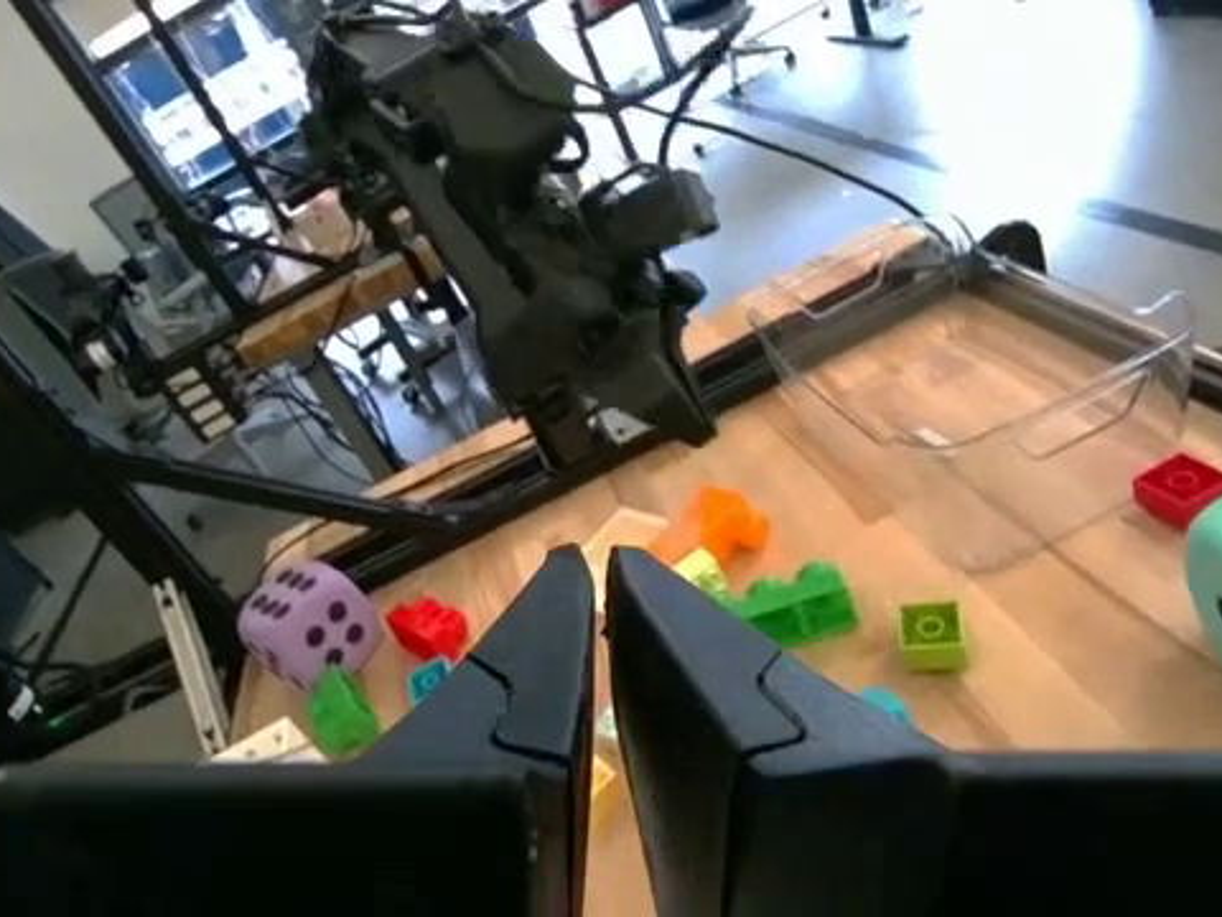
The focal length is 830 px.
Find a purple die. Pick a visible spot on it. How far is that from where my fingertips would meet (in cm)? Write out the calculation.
Where the fingertips would meet: pixel (614, 596), depth ≈ 10.9 cm
Purple die: pixel (309, 622), depth ≈ 63.9 cm
Forward = object depth - fingertip depth = 63.9 - 10.9 = 53.0 cm
Right of the fingertips ≈ -18.3 cm
Down from the fingertips ≈ 11.1 cm
Straight-line distance = √(forward² + right² + down²) = √(53.0² + (-18.3)² + 11.1²) = 57.2 cm
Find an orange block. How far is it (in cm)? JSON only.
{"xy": [721, 523], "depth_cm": 57.8}
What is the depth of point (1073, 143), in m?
2.696
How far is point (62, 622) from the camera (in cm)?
297.6
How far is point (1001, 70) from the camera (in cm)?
344.0
